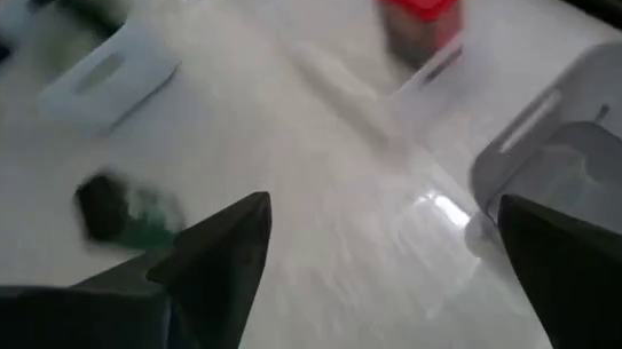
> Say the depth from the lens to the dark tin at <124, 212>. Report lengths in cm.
Estimated at 26.8 centimetres.
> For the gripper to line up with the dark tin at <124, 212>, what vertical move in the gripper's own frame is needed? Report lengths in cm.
Looks like 8.4 centimetres down.
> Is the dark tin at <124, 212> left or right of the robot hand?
Hmm, left.
